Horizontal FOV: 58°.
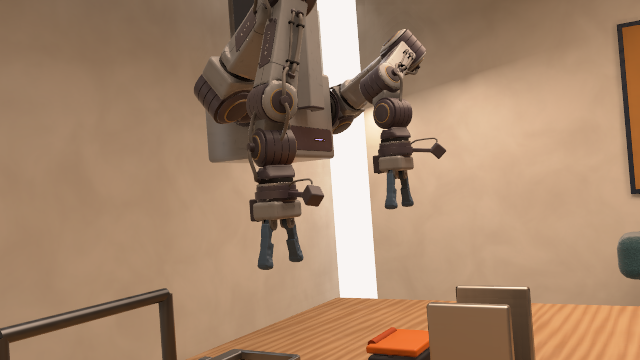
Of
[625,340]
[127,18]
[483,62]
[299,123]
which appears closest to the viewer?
[625,340]

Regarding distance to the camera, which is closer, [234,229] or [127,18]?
[127,18]

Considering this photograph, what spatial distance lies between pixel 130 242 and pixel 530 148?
274.8cm

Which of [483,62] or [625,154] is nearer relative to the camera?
[625,154]

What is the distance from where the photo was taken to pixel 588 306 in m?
1.29

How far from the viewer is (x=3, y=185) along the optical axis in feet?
8.14

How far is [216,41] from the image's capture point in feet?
12.46

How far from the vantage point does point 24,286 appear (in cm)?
253.0

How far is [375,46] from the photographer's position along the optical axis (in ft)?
15.34

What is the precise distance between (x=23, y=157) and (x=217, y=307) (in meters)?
1.53

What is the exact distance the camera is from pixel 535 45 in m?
4.07

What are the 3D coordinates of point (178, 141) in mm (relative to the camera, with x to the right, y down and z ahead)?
(-834, -227, 3422)

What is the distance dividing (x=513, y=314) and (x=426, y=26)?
403.1 cm

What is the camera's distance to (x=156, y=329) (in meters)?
3.17

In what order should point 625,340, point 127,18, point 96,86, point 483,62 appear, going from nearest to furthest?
point 625,340 → point 96,86 → point 127,18 → point 483,62

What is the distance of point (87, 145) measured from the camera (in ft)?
9.41

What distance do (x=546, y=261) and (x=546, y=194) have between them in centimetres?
46.8

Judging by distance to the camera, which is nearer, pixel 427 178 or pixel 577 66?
pixel 577 66

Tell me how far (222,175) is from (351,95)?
242.4 centimetres

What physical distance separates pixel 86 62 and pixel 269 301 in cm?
204.0

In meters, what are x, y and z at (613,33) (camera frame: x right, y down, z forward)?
(1.933, -0.965, 3.825)

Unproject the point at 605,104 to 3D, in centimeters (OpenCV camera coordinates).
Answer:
(189.6, -50.1, 385.6)

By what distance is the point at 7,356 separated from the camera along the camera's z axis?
605 mm
